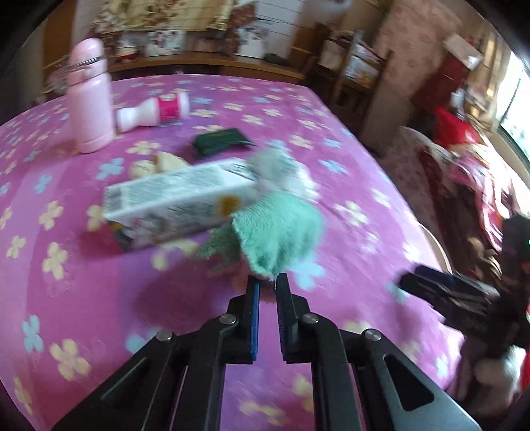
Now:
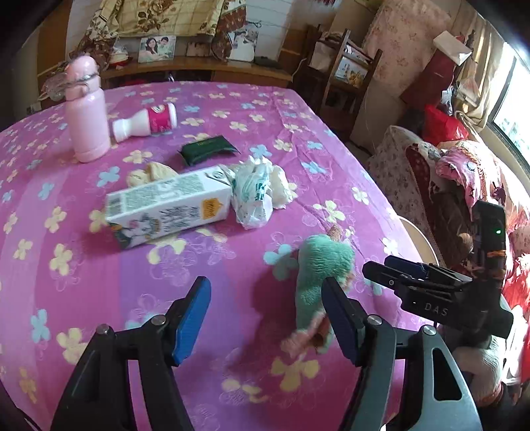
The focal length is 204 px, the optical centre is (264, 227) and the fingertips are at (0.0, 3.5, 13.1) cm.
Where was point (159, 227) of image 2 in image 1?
[167, 226]
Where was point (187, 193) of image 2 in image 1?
[202, 187]
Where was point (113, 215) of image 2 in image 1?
[114, 212]
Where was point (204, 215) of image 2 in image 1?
[220, 213]
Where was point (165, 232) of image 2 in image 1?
[173, 233]
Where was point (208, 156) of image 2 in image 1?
[221, 148]
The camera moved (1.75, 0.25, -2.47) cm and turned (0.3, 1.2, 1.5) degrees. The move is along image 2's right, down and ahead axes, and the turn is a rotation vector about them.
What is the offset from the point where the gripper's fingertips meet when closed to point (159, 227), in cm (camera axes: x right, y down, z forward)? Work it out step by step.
In image 1: (167, 226)
Lens distortion: small
Corrected for the turn = (167, 226) rotated by (-0.3, -1.2, -1.5) degrees = (162, 230)
Disparity in x = 162 - 159 = 3 px, too small to triangulate
Depth by eye ≈ 17.1 cm
Right of the camera ≈ -9.7 cm
Down from the camera ≈ -0.1 cm
From the fingertips = (right, down, depth) - fingertips = (-9.7, -0.1, 17.1) - (0.0, 3.5, 13.1) = (-9.7, -3.6, 4.0) cm
Between the fingers? no
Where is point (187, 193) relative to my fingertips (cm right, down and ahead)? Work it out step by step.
In image 1: (202, 187)
Lens distortion: small
Corrected for the turn = (202, 187) rotated by (-0.3, -1.2, -1.5) degrees = (196, 190)
Disparity in x = 196 - 187 = 9 px, too small to triangulate
Depth by eye ≈ 16.7 cm
Right of the camera ≈ -6.7 cm
Down from the camera ≈ -3.0 cm
From the fingertips = (right, down, depth) - fingertips = (-6.7, -3.0, 16.7) - (0.0, 3.5, 13.1) = (-6.7, -6.5, 3.6) cm
Between the fingers? no
